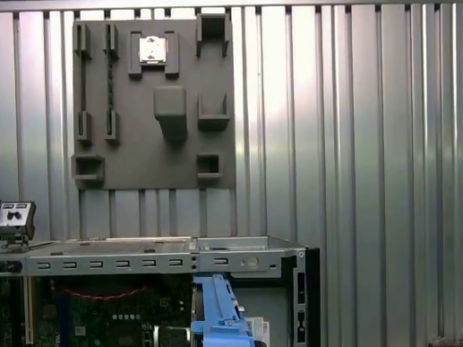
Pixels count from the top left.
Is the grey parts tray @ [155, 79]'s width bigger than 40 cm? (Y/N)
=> N
